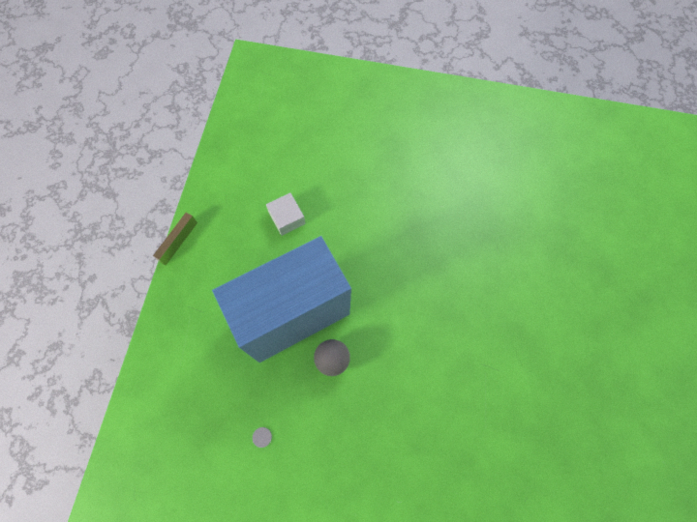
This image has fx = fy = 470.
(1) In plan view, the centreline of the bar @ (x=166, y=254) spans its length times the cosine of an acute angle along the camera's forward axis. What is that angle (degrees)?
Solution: 28 degrees.
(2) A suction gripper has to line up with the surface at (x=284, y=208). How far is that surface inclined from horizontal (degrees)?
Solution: 0 degrees.
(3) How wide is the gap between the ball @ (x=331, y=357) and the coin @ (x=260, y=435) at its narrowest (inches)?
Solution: 3.5 inches.
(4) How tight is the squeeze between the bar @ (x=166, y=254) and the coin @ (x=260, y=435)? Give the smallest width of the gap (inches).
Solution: 9.4 inches.
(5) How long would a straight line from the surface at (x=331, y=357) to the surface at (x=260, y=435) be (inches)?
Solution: 4.9 inches.
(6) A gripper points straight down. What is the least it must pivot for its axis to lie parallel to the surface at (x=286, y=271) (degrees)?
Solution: 90 degrees.
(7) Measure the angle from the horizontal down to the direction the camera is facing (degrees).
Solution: 71 degrees.
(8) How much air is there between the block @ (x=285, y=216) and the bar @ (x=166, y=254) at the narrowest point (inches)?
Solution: 3.8 inches.
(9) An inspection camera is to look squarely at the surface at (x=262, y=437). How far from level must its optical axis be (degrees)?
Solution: 90 degrees.
